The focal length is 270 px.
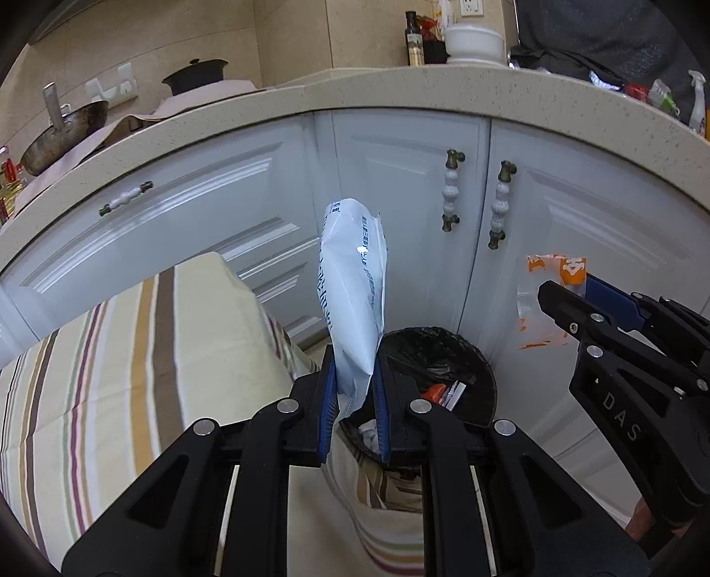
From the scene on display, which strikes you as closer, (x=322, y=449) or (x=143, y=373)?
(x=322, y=449)

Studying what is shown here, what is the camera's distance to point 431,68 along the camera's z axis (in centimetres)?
24.4

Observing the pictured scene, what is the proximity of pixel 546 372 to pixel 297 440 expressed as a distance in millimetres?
439

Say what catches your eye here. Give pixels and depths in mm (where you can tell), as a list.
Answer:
- white cabinet doors (400,200): 452 mm
- wok (62,133)
- striped cloth (133,355): 216 mm
- trash bin (484,382): 425 mm
- pouch (353,293): 112 mm

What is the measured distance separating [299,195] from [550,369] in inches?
24.19

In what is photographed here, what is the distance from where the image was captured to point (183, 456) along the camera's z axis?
0.051 meters

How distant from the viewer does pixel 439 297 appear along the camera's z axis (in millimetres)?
490

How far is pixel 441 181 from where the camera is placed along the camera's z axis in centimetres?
36.1

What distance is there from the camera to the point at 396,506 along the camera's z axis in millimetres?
478

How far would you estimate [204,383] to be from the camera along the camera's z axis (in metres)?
0.192

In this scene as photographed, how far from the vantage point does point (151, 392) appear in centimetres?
18.2

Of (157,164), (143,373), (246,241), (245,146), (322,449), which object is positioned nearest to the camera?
(322,449)

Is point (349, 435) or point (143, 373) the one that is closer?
point (143, 373)

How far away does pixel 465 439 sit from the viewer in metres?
0.062

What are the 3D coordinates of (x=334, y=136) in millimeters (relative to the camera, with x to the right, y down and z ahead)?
(-46, -313, 506)

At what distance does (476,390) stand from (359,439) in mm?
223

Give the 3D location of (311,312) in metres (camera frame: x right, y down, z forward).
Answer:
(-0.135, 0.077, 0.811)

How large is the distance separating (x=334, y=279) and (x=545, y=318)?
0.122m
